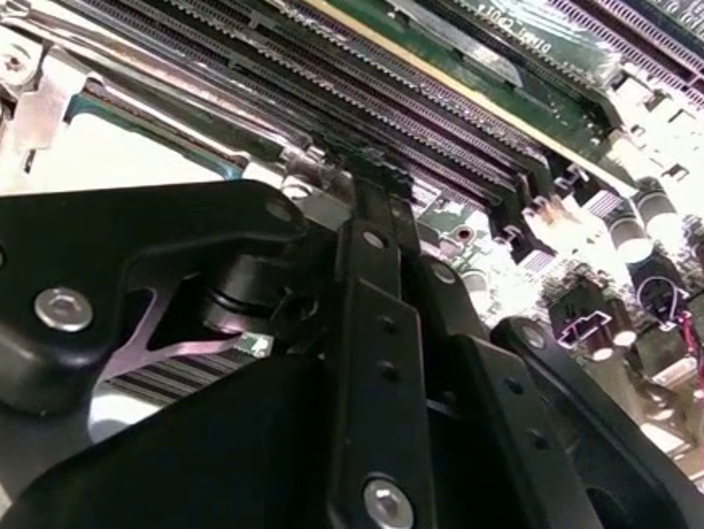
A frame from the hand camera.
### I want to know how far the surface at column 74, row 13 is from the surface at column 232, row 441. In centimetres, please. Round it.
Approx. 10 centimeters

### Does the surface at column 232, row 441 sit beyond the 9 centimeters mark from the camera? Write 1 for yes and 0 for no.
0

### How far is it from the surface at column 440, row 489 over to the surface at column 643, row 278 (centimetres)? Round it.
Approx. 11 centimeters

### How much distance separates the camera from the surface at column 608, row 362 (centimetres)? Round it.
Approx. 19 centimeters

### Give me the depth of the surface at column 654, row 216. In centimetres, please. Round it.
Approx. 15 centimeters

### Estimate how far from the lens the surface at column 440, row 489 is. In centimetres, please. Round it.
Approx. 8 centimeters

